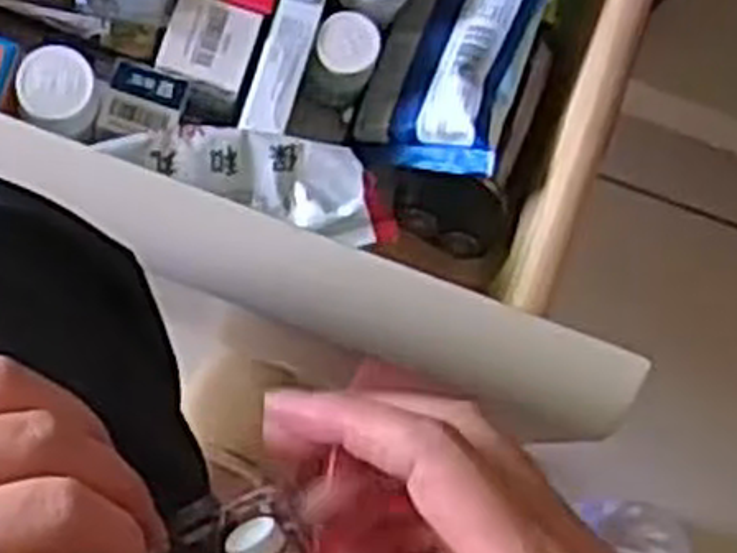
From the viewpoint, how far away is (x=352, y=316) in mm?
512

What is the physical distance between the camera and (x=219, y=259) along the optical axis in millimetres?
506

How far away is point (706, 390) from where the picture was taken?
90.3 cm

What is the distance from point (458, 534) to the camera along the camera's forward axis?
0.981 feet

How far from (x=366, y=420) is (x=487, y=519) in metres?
0.037

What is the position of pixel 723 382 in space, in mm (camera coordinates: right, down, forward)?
(241, 74, 902)

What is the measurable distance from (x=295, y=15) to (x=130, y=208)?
136 millimetres

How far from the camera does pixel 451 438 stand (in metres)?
0.302

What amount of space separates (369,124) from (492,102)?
0.064m

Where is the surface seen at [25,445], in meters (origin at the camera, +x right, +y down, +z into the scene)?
(-0.081, 0.040, 0.284)

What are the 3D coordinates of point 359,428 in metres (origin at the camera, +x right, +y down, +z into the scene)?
(-0.003, 0.038, 0.307)

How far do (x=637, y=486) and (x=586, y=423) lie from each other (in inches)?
15.33

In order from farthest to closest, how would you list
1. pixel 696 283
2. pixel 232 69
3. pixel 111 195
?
pixel 696 283 → pixel 232 69 → pixel 111 195

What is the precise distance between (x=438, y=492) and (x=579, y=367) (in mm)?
220

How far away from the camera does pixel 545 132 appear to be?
2.046ft

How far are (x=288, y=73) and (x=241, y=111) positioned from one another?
0.092ft

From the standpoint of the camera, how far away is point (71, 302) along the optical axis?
1.207 ft

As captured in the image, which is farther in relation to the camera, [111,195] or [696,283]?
[696,283]

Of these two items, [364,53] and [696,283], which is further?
[696,283]

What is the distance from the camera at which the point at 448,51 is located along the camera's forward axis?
1.956ft

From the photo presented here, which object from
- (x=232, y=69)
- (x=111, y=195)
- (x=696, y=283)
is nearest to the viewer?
(x=111, y=195)

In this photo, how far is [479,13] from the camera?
1.958ft
